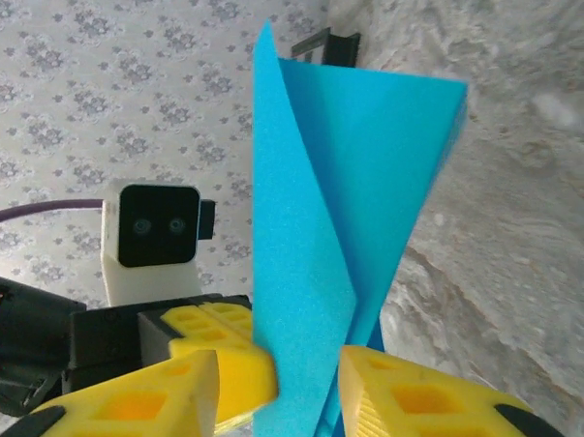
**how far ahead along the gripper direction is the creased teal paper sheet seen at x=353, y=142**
It's 29 mm.

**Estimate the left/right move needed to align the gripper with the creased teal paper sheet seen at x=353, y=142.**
19 mm to the right to line up with the creased teal paper sheet seen at x=353, y=142.

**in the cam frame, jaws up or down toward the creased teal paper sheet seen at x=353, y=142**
Shift up.

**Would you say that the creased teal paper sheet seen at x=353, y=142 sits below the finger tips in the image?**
No.

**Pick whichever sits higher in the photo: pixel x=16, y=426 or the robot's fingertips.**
The robot's fingertips are higher in the photo.

